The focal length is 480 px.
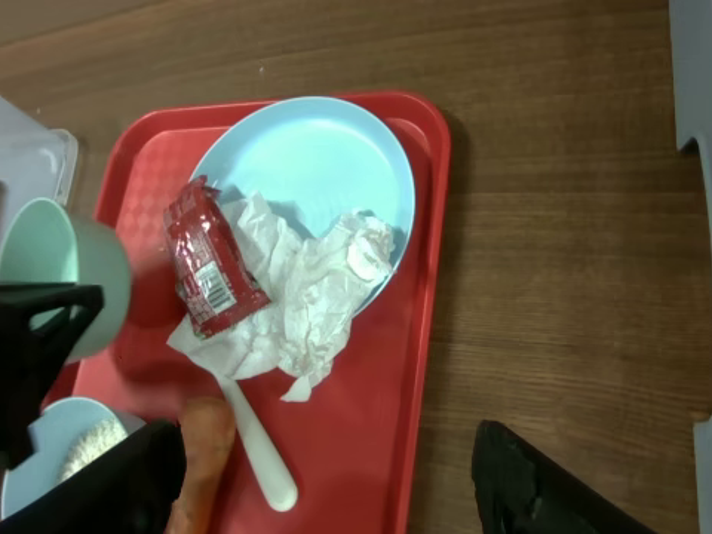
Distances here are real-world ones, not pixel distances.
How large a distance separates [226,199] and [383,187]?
0.413 feet

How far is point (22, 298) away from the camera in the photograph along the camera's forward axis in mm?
223

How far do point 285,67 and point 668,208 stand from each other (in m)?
0.298

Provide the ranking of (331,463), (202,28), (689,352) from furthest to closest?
(202,28) → (331,463) → (689,352)

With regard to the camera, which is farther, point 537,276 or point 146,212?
point 146,212

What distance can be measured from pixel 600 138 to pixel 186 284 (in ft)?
0.924

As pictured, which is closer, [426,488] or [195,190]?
[426,488]

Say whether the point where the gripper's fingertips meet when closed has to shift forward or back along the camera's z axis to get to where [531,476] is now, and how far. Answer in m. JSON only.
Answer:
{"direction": "back", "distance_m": 0.024}

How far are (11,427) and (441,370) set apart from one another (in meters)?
0.226

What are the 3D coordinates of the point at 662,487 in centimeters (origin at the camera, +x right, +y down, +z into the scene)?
(15.4, 11.1, 25.1)

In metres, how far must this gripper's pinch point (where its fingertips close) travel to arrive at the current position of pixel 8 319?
0.183

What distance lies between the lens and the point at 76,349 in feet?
0.932

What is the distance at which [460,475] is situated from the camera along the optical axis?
0.279 metres

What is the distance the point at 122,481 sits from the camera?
0.067 m

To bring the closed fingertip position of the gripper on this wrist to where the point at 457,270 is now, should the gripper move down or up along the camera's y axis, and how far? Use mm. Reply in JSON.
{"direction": "up", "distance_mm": 32}

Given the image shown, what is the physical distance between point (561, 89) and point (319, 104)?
16.5cm

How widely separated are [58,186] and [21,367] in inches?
11.69

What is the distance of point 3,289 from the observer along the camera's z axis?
8.97 inches

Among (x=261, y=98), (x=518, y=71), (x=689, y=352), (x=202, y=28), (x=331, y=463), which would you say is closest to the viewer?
(x=689, y=352)

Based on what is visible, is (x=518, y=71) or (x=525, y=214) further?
(x=518, y=71)

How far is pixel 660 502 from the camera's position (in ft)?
0.818

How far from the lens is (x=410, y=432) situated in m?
0.278

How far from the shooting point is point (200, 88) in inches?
16.85

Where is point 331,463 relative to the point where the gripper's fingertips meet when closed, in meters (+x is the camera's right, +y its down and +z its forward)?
(-0.009, 0.088, 0.206)

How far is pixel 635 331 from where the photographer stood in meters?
0.273

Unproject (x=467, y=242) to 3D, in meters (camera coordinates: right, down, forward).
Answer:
(0.071, -0.016, 0.315)

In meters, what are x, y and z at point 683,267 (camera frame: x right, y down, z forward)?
(0.179, 0.000, 0.274)
